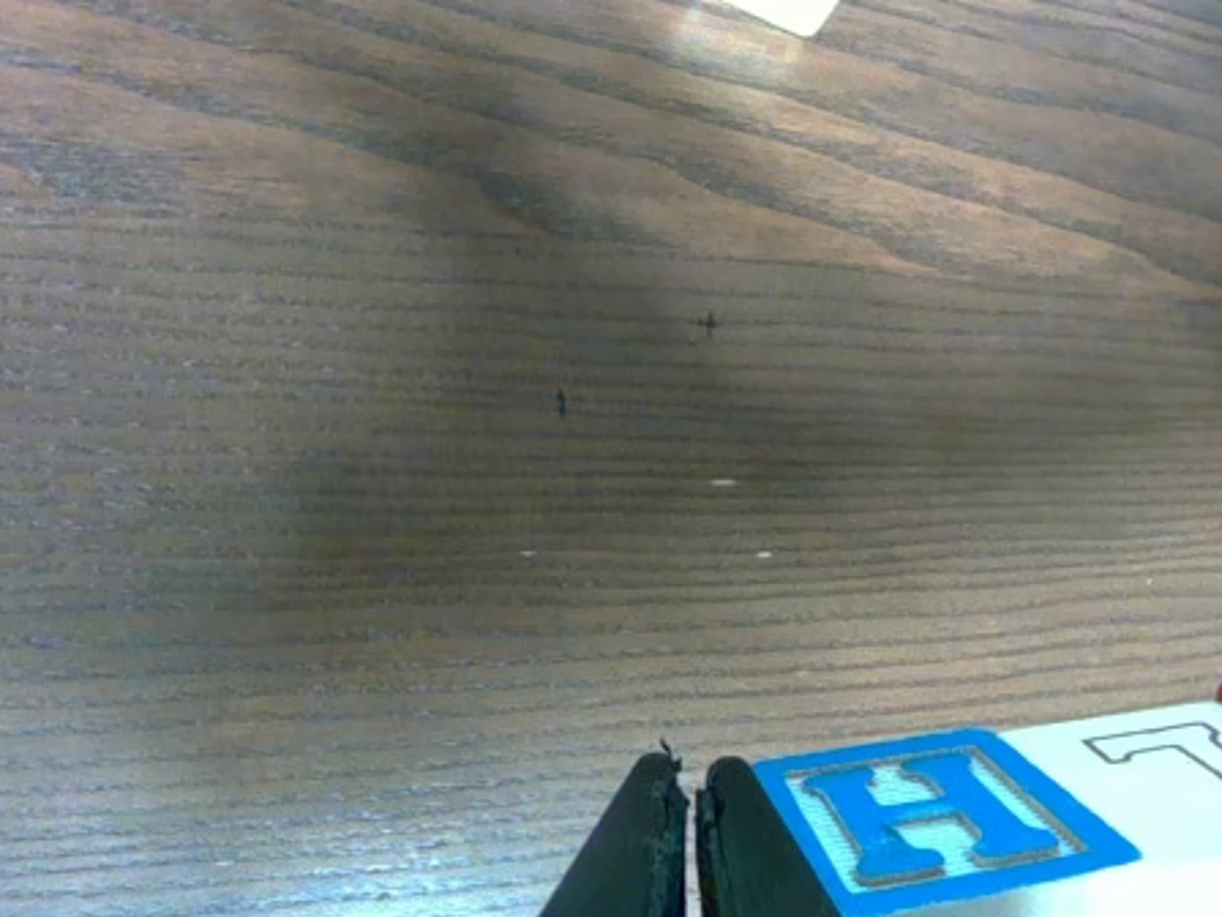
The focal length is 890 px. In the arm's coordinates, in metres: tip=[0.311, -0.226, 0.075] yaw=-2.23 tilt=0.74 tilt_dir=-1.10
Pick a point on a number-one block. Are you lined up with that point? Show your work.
Number-one block: at (1136, 847)
Spot straight below the gripper: (530, 746)
Error right in the picture ≈ 0.032 m
Error up in the picture ≈ 0.000 m
Picture right, in the arm's axes = (cos(yaw), sin(yaw)) = (cos(-2.23), sin(-2.23)) = (-0.612, -0.790)
Picture up, in the arm's axes = (-sin(yaw), cos(yaw)) = (0.790, -0.612)
Move = error right × picture right + error up × picture up = 0.032 × (-0.612, -0.790) + 0.000 × (0.790, -0.612) = (-0.020, -0.025) m
Goal = tip + move = (0.311, -0.226) + (-0.020, -0.025) = (0.291, -0.251) m
Distance to move = √((-0.020)² + (-0.025)²) = 0.032 m
Lined up (within 0.02 m)? 0.032 ≥ 0.02, so no
